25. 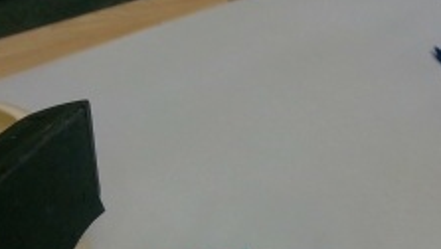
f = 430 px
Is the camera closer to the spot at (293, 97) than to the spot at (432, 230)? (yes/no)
no
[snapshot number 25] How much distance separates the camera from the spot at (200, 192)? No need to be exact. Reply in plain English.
Measured from the camera, the spot at (200, 192) is 31cm away.
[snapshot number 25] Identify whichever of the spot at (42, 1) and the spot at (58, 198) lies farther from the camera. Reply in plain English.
Comparing the spot at (42, 1) with the spot at (58, 198), the object at greater depth is the spot at (42, 1).
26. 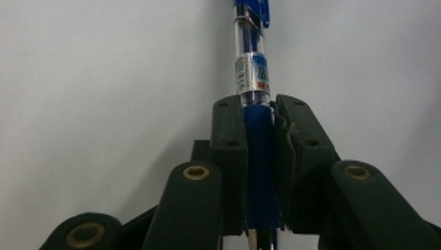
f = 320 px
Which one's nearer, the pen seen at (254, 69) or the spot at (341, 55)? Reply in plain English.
For the pen seen at (254, 69) versus the spot at (341, 55), closer to the camera is the pen seen at (254, 69).
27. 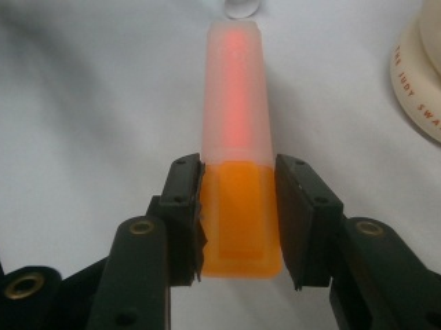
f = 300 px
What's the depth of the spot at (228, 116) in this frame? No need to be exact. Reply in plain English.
Along the camera's viewing axis, the spot at (228, 116) is 10cm out.
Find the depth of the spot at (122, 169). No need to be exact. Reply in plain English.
In camera coordinates, the spot at (122, 169) has a depth of 18cm.
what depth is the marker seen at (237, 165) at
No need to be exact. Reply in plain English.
In this image, the depth of the marker seen at (237, 165) is roughly 9cm.
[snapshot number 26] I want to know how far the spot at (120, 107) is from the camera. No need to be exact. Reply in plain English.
The distance between the lens and the spot at (120, 107) is 14cm.
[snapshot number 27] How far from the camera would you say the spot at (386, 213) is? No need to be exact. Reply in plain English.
The depth at the spot at (386, 213) is 15cm.
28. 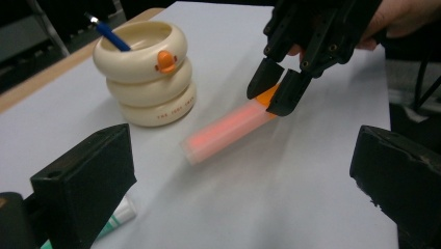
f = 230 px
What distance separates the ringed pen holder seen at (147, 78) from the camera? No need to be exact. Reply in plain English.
From the lens, the ringed pen holder seen at (147, 78) is about 23cm away.
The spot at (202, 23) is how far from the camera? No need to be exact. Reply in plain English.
From where the picture was taken, the spot at (202, 23) is about 50cm away.
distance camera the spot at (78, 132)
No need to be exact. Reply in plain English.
The z-distance from the camera to the spot at (78, 132) is 29cm.
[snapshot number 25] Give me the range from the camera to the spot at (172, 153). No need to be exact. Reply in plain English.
Seen from the camera, the spot at (172, 153) lies at a depth of 34cm.
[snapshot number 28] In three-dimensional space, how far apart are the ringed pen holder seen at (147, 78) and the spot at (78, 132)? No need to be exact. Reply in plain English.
In the real scene, the ringed pen holder seen at (147, 78) and the spot at (78, 132) are separated by 14cm, point to point.
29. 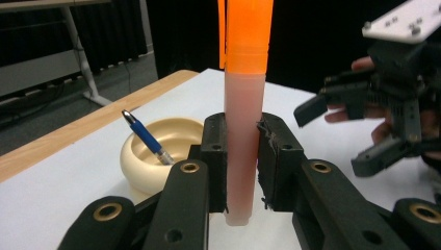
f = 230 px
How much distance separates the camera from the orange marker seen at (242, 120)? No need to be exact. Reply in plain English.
The range from the camera to the orange marker seen at (242, 120) is 9cm.
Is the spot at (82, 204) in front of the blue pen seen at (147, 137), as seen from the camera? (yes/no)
no
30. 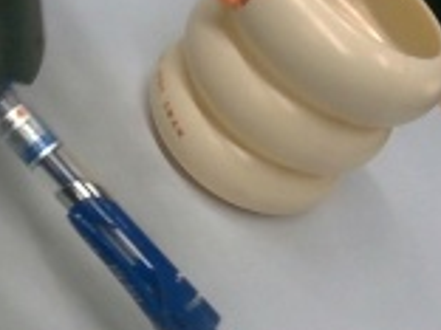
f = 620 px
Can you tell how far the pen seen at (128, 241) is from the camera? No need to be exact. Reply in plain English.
From where the picture was taken, the pen seen at (128, 241) is about 16cm away.
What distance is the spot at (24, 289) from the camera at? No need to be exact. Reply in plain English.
From the look of it, the spot at (24, 289) is 20cm from the camera.
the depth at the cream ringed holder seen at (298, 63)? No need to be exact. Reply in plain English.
The cream ringed holder seen at (298, 63) has a depth from the camera of 22cm.
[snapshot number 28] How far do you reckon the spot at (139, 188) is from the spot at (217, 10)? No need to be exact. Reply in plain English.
The Euclidean distance from the spot at (139, 188) to the spot at (217, 10) measures 47cm.
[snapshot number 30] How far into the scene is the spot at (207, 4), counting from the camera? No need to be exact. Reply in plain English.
The distance from the camera to the spot at (207, 4) is 25cm.
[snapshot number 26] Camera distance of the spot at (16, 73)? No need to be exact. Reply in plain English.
Measured from the camera, the spot at (16, 73) is 14cm away.
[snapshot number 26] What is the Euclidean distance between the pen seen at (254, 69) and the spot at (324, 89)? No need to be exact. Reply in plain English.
The distance of the pen seen at (254, 69) from the spot at (324, 89) is about 6cm.
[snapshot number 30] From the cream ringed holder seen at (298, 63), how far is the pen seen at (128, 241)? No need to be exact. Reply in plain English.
The actual distance between the cream ringed holder seen at (298, 63) and the pen seen at (128, 241) is close to 10cm.
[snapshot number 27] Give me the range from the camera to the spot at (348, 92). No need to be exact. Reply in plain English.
The camera's distance to the spot at (348, 92) comes out to 18cm.
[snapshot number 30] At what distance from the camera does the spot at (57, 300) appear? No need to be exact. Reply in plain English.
The picture puts the spot at (57, 300) at a depth of 20cm.
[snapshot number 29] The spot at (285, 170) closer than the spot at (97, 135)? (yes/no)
yes
